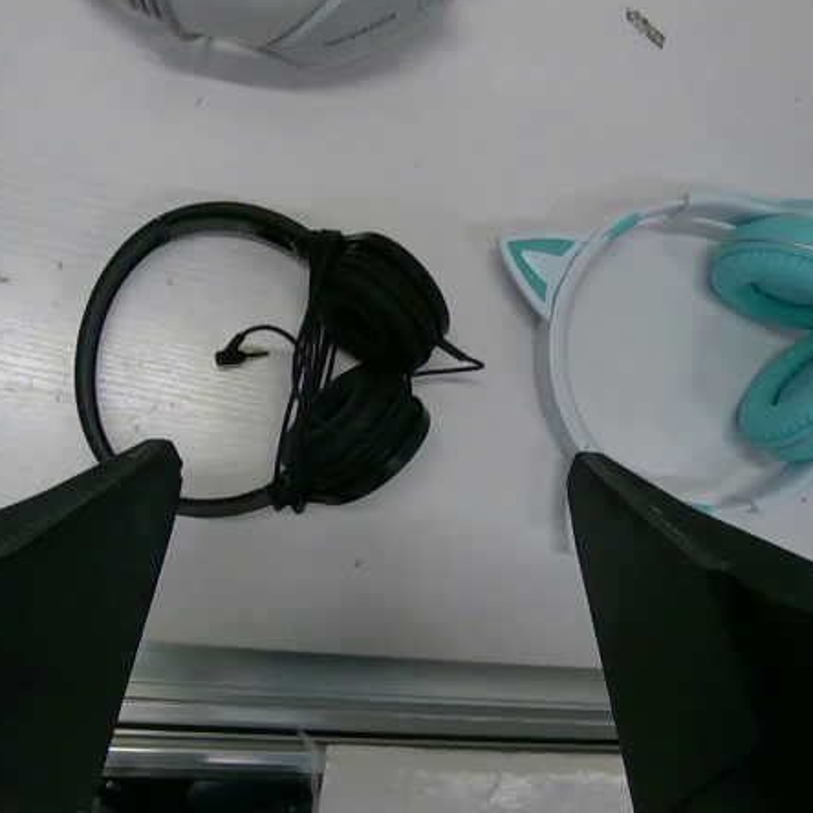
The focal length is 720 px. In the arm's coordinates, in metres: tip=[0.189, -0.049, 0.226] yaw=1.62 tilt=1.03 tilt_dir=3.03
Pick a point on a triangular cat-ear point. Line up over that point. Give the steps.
Triangular cat-ear point: pixel (539, 259)
Spot straight below the gripper: (281, 466)
Error right in the picture ≈ 0.134 m
Error up in the picture ≈ 0.112 m
Picture right, in the arm's axes = (cos(yaw), sin(yaw)) = (cos(1.62), sin(1.62)) = (-0.049, 0.999)
Picture up, in the arm's axes = (-sin(yaw), cos(yaw)) = (-0.999, -0.049)
Move = error right · picture right + error up · picture up = 0.134 · (-0.049, 0.999) + 0.112 · (-0.999, -0.049) = (-0.118, 0.128) m
New position = tip + move = (0.189, -0.049) + (-0.118, 0.128) = (0.071, 0.079) m
Length of the move = √((-0.118)² + 0.128²) = 0.174 m
Lined up to begin with (within 0.02 m)? 0.174 ≥ 0.02, so no
